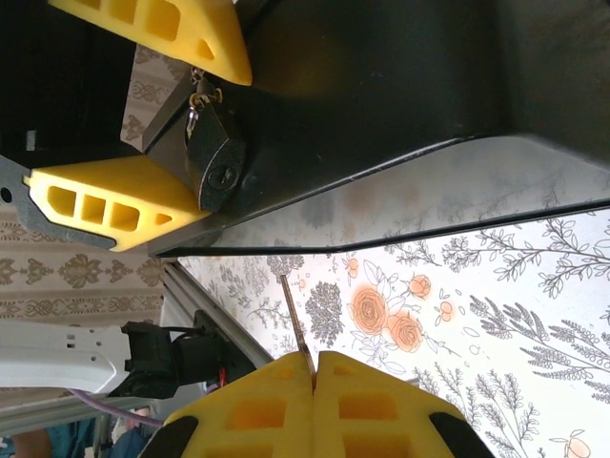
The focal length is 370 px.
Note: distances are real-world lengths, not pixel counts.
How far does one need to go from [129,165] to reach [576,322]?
0.239 meters

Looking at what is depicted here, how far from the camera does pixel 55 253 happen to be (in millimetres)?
671

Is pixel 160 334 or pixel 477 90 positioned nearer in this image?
pixel 477 90

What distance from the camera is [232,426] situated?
2.46 inches

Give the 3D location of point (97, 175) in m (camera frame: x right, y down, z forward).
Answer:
(-0.083, -0.021, 0.146)

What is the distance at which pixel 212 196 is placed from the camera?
136 millimetres

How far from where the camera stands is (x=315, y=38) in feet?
0.332

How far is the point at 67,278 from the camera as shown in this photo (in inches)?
27.18

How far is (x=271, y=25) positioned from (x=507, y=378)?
0.231m

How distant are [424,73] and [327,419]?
0.226ft

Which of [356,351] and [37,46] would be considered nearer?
[37,46]

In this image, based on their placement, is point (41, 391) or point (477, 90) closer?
point (477, 90)

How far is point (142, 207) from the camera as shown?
139 mm

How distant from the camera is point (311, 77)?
0.338 ft

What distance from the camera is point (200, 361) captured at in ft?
1.605

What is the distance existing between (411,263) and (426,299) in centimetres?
2.9

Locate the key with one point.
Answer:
(294,315)

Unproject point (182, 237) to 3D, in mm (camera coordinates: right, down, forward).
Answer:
(-60, 4, 177)
